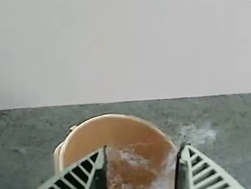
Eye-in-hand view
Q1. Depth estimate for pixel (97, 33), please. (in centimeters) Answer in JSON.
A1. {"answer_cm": 43.3}

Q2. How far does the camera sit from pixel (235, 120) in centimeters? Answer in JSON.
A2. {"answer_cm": 51.1}

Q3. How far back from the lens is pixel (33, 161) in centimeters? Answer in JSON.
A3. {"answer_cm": 41.9}

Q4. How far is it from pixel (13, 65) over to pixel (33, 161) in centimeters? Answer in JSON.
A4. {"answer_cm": 12.0}

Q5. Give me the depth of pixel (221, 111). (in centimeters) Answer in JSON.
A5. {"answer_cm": 52.3}

